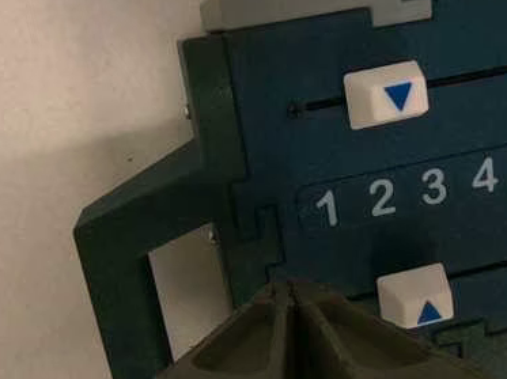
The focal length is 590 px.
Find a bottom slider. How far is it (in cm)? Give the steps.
Position in the image: (415, 296)
Edges: (379, 305), (452, 289)
Size in pixels = sqrt((452 - 379)^2 + (305 - 289)^2) = 75 px
Actual size: about 2.0 cm
Distance = focal length * actual size / size in pixels = 590 * 2.0 / 75 = 15.7 cm
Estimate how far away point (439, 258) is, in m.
0.168
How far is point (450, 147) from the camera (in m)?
0.160
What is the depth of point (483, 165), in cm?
16.2
